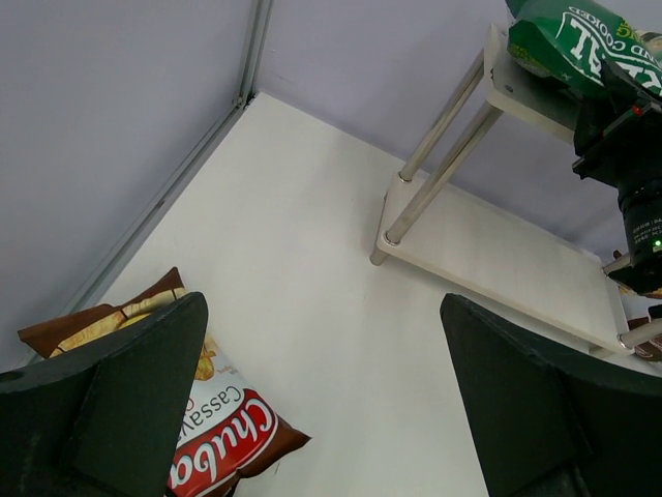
The distance from the camera to the surface at column 221, row 300 is 56.1 centimeters.
The depth at the surface at column 537, row 123 is 43.5 centimeters.
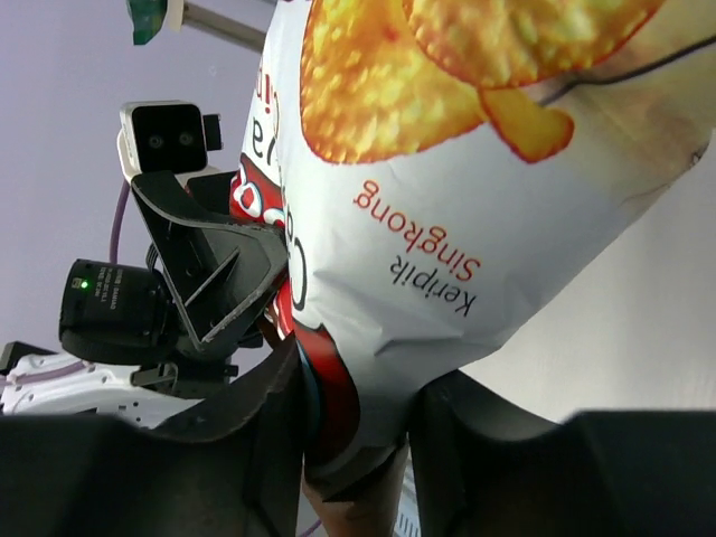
The distance from the camera to the surface at column 302, row 426 is 9.1 centimeters.
The depth at the surface at column 243, row 79 is 88.6 centimeters.
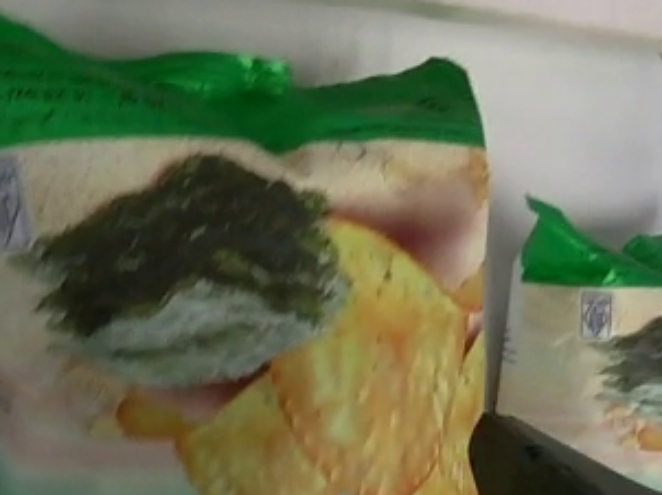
The distance from the camera to the surface at column 108, row 373 is 15.7 centimeters.
The depth at the surface at column 660, row 342 is 31.3 centimeters.
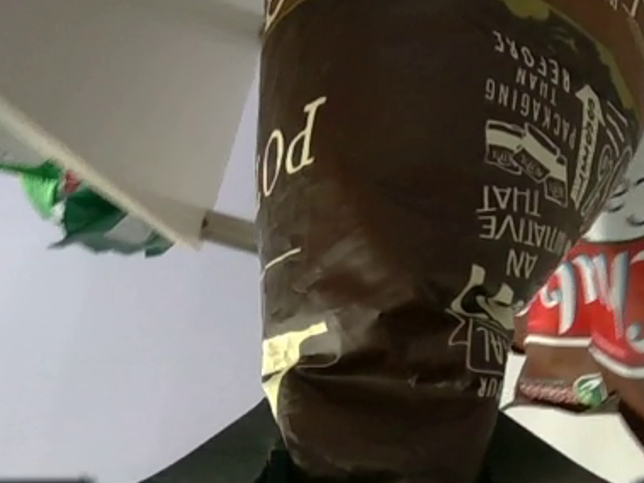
The distance from the camera to the surface at column 303, row 186 is 9.7 centimeters.
The depth at the surface at column 473, row 303 is 8.6 centimeters.
